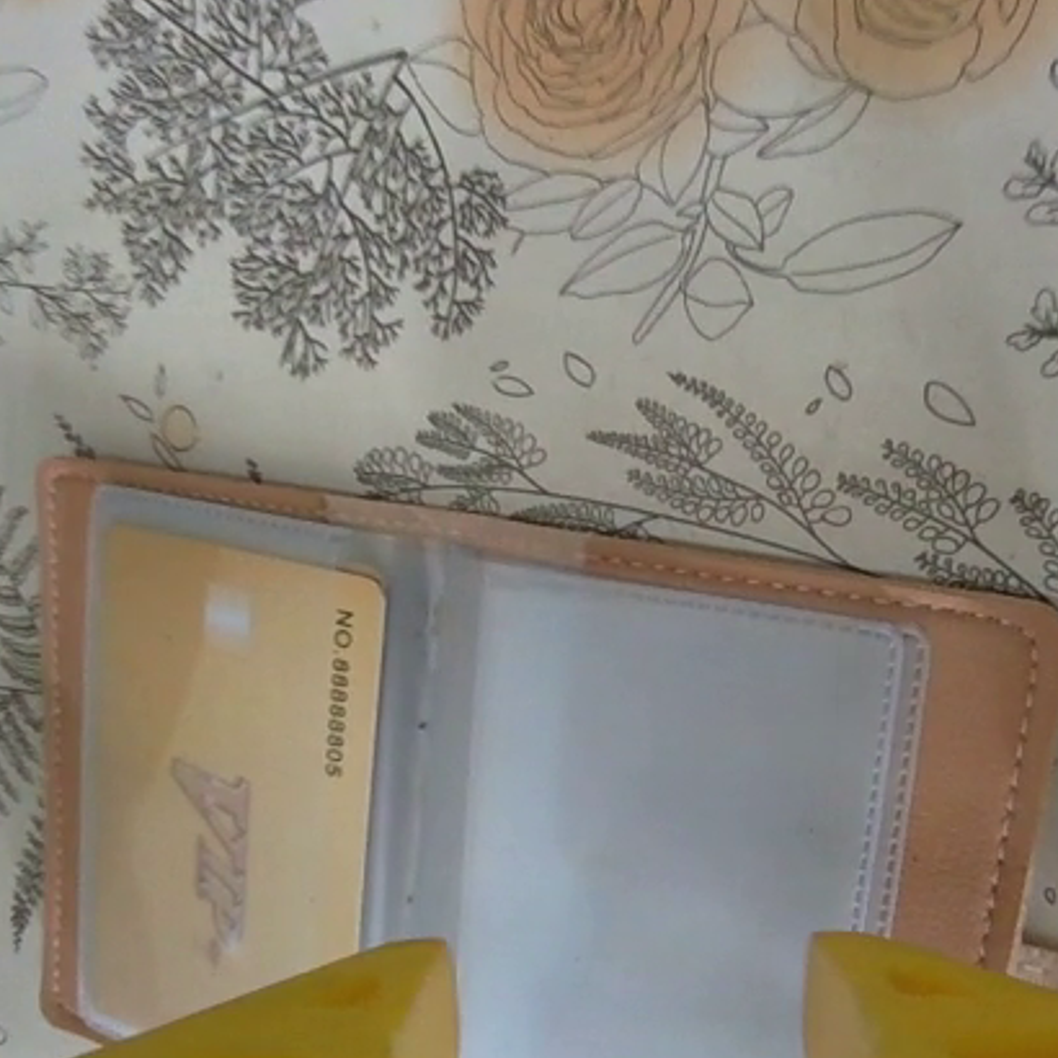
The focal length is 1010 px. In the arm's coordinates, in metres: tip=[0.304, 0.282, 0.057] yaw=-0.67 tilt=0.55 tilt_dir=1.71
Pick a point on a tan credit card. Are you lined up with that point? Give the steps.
Tan credit card: at (236, 659)
Spot straight below the gripper: (758, 850)
Offset right in the picture ~ -0.086 m
Offset up in the picture ~ 0.023 m
Picture right, in the arm's axes = (cos(yaw), sin(yaw)) = (cos(-0.67), sin(-0.67)) = (0.784, -0.621)
Picture up, in the arm's axes = (-sin(yaw), cos(yaw)) = (0.621, 0.784)
Move = offset right * picture right + offset up * picture up = -0.086 * (0.784, -0.621) + 0.023 * (0.621, 0.784) = (-0.053, 0.071) m
Target = tip + move = (0.304, 0.282) + (-0.053, 0.071) = (0.251, 0.353) m
Length of the move = sqrt((-0.053)**2 + 0.071**2) = 0.089 m
Lined up (within 0.02 m)? 0.089 >= 0.02, so no
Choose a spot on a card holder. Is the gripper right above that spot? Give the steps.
Card holder: at (667, 762)
Spot straight below the gripper: (758, 850)
Offset right in the picture ~ -0.013 m
Offset up in the picture ~ 0.011 m
Picture right, in the arm's axes = (cos(yaw), sin(yaw)) = (cos(-0.67), sin(-0.67)) = (0.784, -0.621)
Picture up, in the arm's axes = (-sin(yaw), cos(yaw)) = (0.621, 0.784)
Move = offset right * picture right + offset up * picture up = -0.013 * (0.784, -0.621) + 0.011 * (0.621, 0.784) = (-0.003, 0.017) m
Target = tip + move = (0.304, 0.282) + (-0.003, 0.017) = (0.301, 0.299) m
Length of the move = sqrt((-0.003)**2 + 0.017**2) = 0.017 m
Lined up (within 0.02 m)? 0.017 < 0.02, so yes
